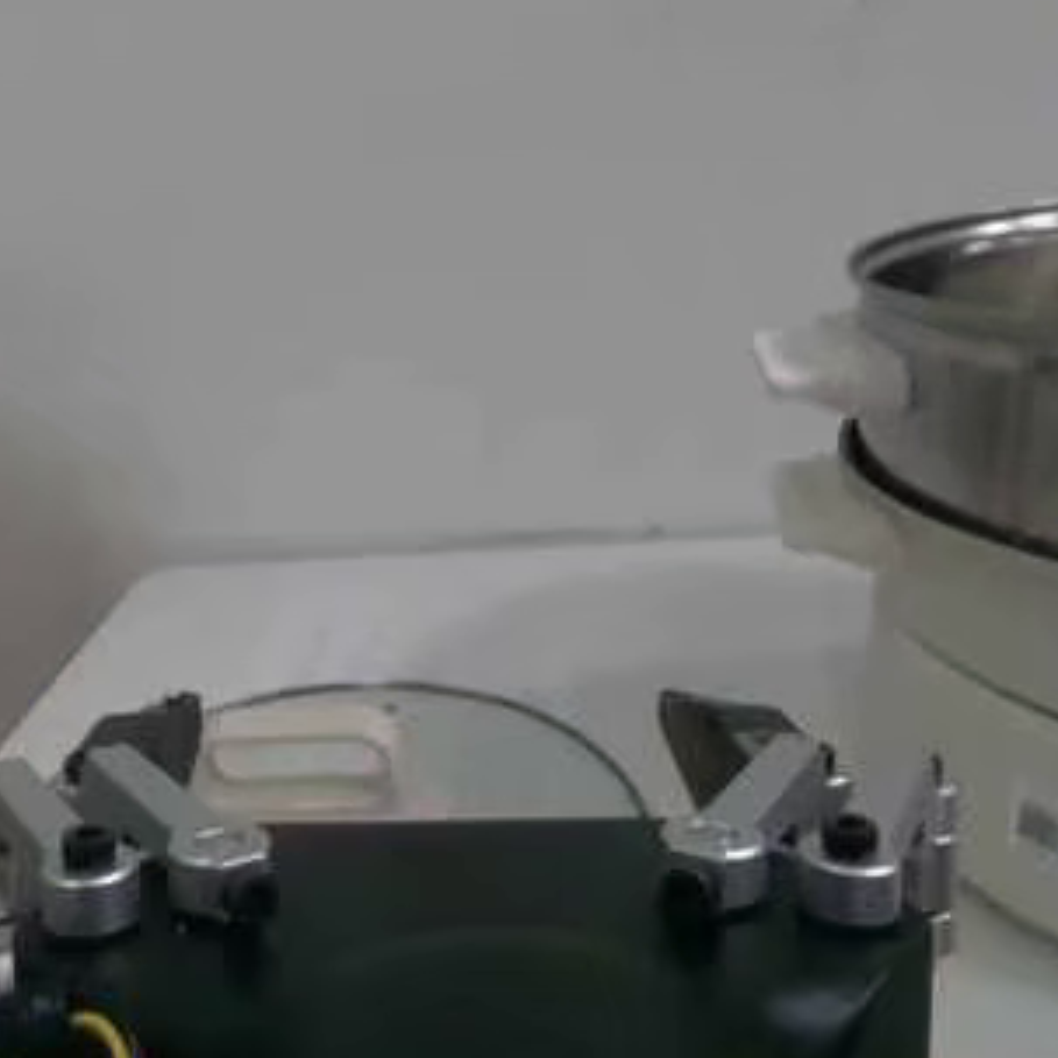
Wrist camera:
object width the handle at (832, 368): 0.048 m
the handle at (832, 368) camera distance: 0.394 m
